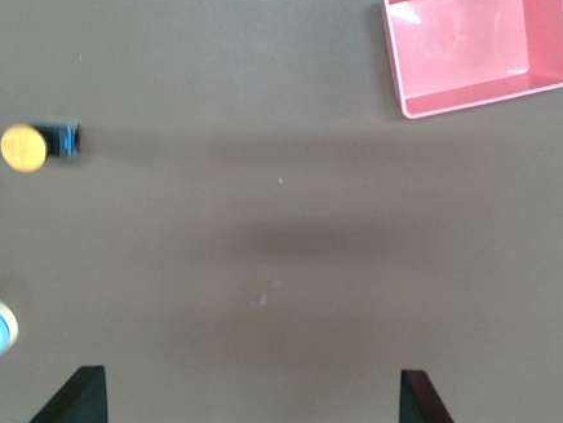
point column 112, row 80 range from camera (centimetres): 49
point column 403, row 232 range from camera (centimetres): 52
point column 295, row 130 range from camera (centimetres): 50
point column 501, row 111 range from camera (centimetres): 48
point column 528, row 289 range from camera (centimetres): 53
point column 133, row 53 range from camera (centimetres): 48
